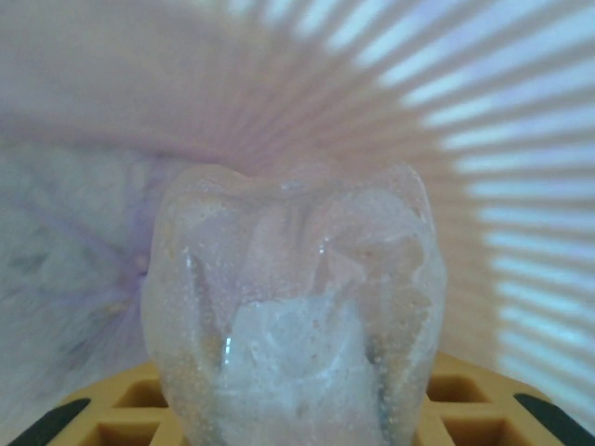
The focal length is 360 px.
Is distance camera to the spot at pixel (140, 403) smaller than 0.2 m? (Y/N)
Y.

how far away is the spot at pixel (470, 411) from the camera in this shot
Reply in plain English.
Roughly 0.058 m from the viewpoint.

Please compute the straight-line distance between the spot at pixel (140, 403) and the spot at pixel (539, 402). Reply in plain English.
Just about 0.073 m.

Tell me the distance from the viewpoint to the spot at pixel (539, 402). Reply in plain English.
I'd estimate 0.060 m.

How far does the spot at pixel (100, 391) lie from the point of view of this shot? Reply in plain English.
Somewhere near 0.066 m.

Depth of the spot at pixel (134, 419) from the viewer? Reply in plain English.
The spot at pixel (134, 419) sits about 0.059 m away.

